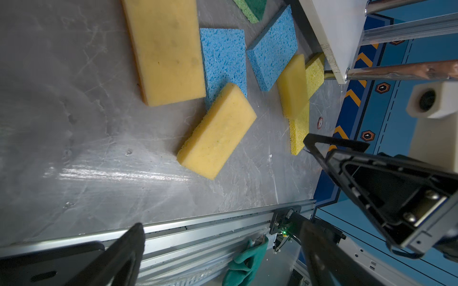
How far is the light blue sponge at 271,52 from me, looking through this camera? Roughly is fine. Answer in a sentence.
The camera is separated from the light blue sponge at 271,52 by 27 centimetres.
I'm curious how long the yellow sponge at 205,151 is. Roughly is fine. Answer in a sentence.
The estimated length of the yellow sponge at 205,151 is 11 centimetres.
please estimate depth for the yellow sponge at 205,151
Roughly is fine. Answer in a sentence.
The z-distance from the camera to the yellow sponge at 205,151 is 21 centimetres.
